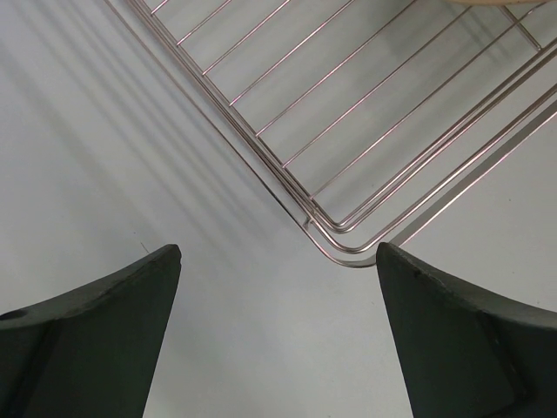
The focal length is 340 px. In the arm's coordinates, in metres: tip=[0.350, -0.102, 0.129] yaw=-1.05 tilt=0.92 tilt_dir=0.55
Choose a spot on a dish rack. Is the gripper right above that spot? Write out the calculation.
Dish rack: at (359, 102)
Going straight down, the gripper lands at: (284, 235)
Gap right in the image ≈ 0.058 m
Gap up in the image ≈ 0.101 m
Image right, in the arm's axes = (cos(yaw), sin(yaw)) = (cos(-1.05), sin(-1.05)) = (0.498, -0.867)
Image up, in the arm's axes = (-sin(yaw), cos(yaw)) = (0.867, 0.498)
Move = gap right · image right + gap up · image up = 0.058 · (0.498, -0.867) + 0.101 · (0.867, 0.498) = (0.116, 0.000) m
Target = tip + move = (0.350, -0.102) + (0.116, 0.000) = (0.466, -0.102) m
Distance to move = √(0.116² + 0.000²) = 0.116 m
Lined up (within 0.02 m)? 0.116 ≥ 0.02, so no
